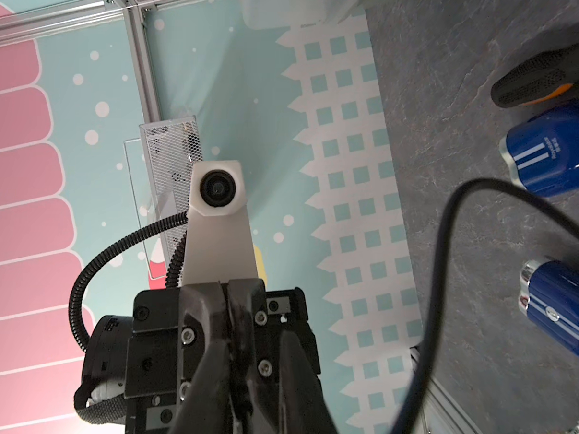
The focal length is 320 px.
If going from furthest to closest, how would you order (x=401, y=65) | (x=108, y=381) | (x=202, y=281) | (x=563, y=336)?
(x=401, y=65) → (x=563, y=336) → (x=108, y=381) → (x=202, y=281)

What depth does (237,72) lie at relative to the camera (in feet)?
2.004

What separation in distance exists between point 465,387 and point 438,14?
474 mm

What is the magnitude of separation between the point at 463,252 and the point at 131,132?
593mm

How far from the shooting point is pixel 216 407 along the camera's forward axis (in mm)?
73

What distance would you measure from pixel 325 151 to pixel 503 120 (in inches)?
13.99

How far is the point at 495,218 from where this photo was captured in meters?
0.369

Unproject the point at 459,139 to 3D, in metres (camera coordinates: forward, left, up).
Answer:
(0.392, -0.193, 0.086)

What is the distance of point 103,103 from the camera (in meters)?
0.590

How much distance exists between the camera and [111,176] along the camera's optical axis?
611mm

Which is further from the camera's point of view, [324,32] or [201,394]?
[324,32]

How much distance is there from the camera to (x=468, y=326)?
473 mm

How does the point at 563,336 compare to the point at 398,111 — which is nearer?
the point at 563,336

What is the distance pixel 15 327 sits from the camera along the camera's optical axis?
0.634m

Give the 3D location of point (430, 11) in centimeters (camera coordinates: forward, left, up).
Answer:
(38.1, -16.4, 22.7)

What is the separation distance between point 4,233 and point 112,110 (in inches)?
13.04

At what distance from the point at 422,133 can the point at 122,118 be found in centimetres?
54.1

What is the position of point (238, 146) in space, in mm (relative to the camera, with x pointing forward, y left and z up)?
(630, 106, 135)

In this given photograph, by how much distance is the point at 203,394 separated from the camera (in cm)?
7.4

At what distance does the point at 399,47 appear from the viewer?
46.9 cm

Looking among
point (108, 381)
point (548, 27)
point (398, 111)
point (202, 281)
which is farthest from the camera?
point (398, 111)

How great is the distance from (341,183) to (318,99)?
0.537 feet

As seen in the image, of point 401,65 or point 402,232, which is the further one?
point 402,232
